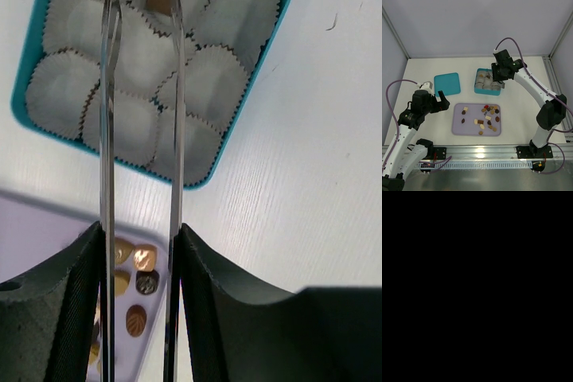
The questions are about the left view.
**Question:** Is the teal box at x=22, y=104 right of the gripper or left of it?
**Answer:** left

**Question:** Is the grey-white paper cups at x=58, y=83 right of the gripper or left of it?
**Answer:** left

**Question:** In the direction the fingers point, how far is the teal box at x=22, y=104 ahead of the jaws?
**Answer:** 6.1 inches

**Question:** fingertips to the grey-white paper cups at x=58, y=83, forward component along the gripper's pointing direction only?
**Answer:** 7.6 inches

